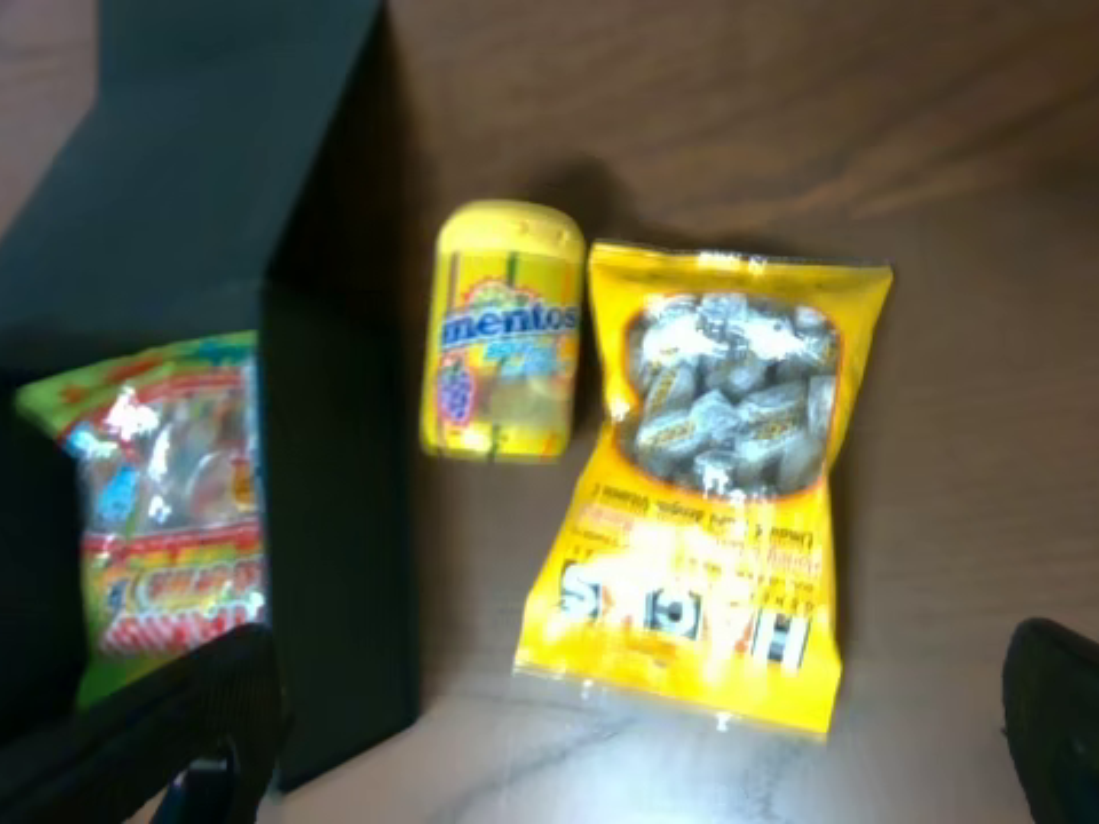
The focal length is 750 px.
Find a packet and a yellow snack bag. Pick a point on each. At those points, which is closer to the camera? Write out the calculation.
Packet: pixel (147, 413), depth ≈ 34.2 cm
Yellow snack bag: pixel (681, 603), depth ≈ 25.8 cm
Compare the depths: 25.8 < 34.2
Closer: yellow snack bag
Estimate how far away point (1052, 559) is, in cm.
24.9
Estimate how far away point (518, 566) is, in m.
0.315
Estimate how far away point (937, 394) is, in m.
0.265
